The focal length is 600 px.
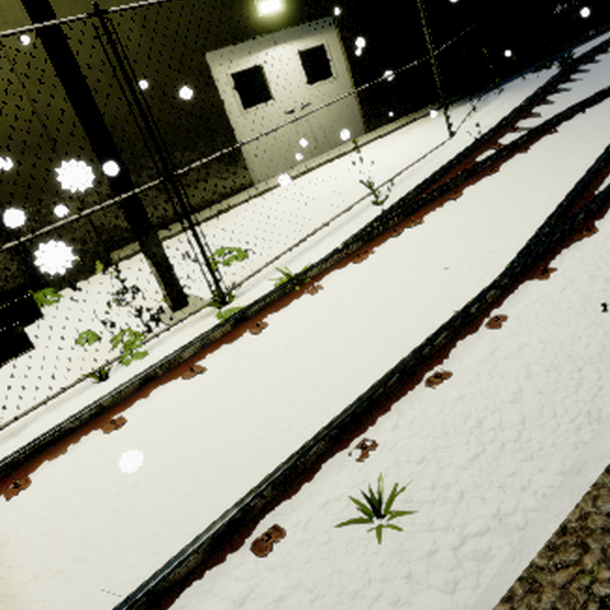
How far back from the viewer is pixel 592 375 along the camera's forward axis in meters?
3.52

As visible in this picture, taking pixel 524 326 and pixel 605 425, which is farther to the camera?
pixel 524 326

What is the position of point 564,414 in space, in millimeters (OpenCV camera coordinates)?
(1503, 631, 3325)

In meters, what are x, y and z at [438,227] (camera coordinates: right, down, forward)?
(1.46, -0.84, 6.27)

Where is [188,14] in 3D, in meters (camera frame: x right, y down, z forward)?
(-1.93, -4.95, 10.23)

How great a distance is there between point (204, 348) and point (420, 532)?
114 inches

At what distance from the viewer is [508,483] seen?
10.0 feet

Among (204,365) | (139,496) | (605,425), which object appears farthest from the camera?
(204,365)

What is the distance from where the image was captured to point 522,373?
3.66 metres

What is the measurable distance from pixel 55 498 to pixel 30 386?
268cm

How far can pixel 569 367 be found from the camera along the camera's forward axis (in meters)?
3.63

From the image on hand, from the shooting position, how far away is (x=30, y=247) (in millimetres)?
9210

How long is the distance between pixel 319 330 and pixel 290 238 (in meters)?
3.30

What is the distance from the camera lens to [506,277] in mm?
4431

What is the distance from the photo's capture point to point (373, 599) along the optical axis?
274cm

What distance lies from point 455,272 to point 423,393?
174cm

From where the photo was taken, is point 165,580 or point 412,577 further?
point 165,580

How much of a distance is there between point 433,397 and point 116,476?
7.11 feet

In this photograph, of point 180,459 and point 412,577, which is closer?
point 412,577

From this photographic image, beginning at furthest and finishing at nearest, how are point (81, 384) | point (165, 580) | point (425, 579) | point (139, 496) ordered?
point (81, 384), point (139, 496), point (165, 580), point (425, 579)

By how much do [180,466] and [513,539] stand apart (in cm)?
221

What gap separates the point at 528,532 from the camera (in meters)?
2.86

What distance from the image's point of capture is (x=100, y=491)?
420 cm
